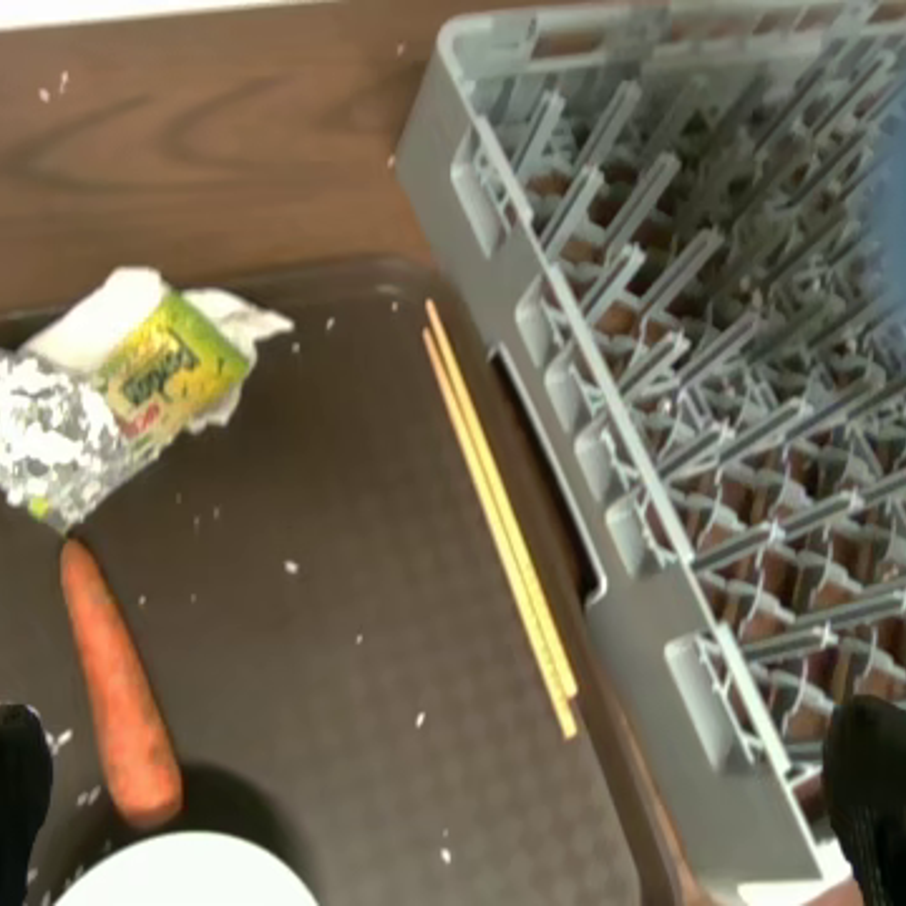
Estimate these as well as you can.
With col = int(2 * x / width), which index would the orange carrot @ (132, 731) get, column 1 or column 0?
Answer:
column 0
Which direction in the picture, right or left, would the orange carrot @ (132, 731) travel if it were pushed directly toward the gripper?
Answer:
right
